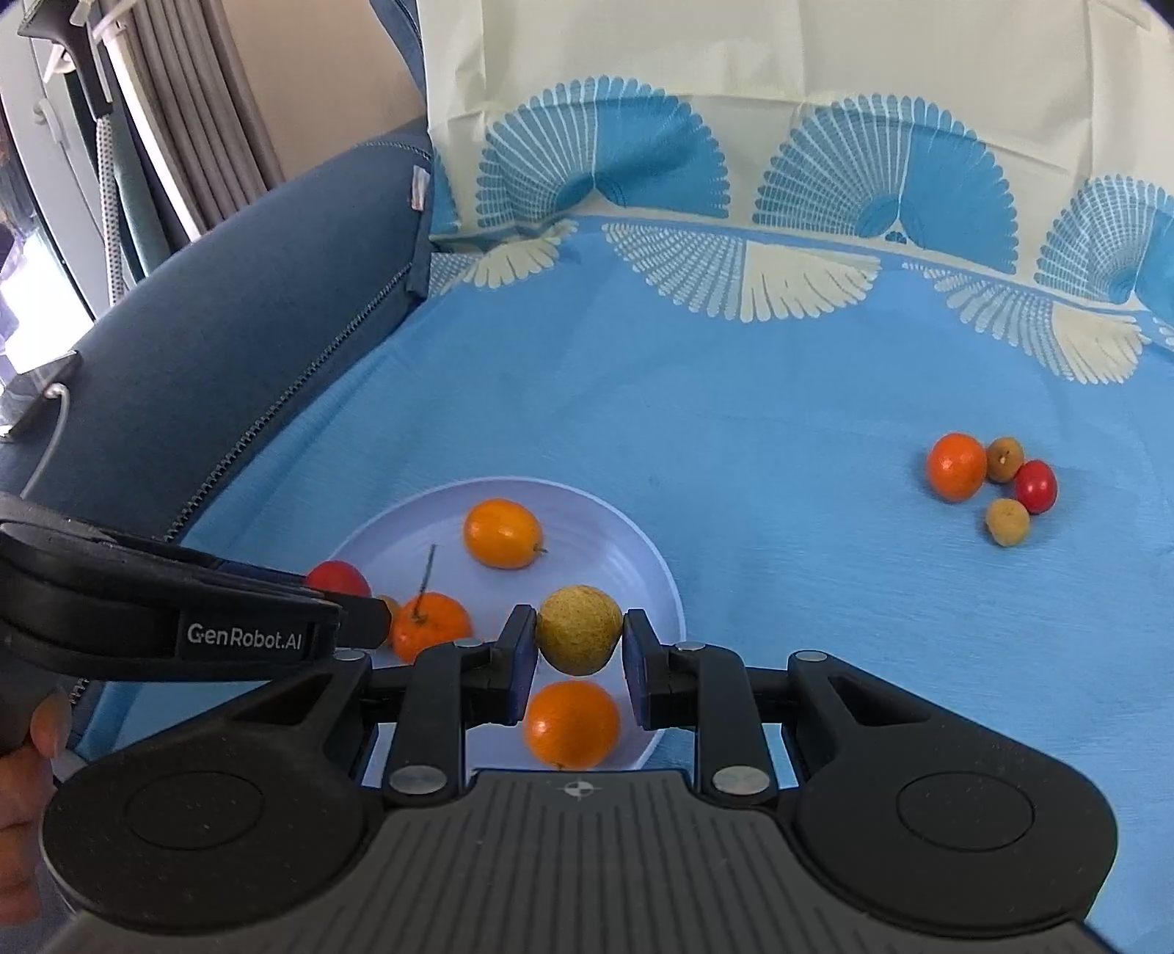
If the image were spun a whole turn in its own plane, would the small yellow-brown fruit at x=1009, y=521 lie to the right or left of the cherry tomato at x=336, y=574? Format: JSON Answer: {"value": "right"}
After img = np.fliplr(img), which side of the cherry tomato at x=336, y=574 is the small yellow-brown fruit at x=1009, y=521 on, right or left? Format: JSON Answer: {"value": "left"}
